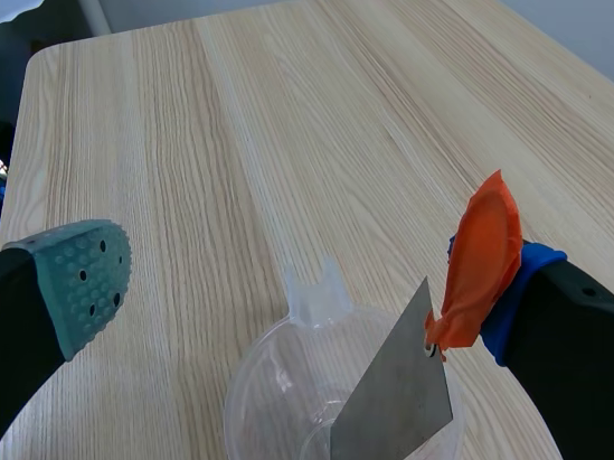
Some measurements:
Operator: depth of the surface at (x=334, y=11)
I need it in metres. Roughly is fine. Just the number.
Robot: 0.57
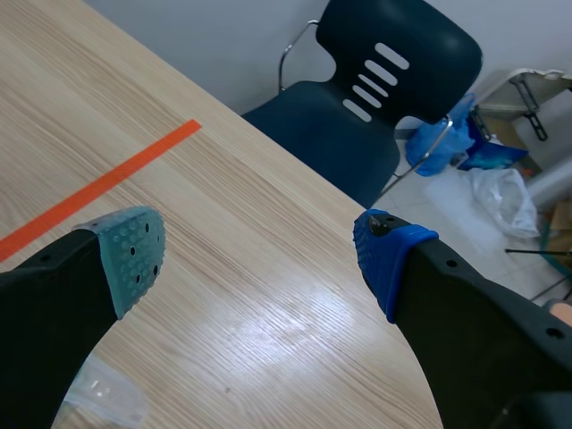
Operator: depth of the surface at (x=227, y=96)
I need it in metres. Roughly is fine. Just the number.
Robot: 1.24
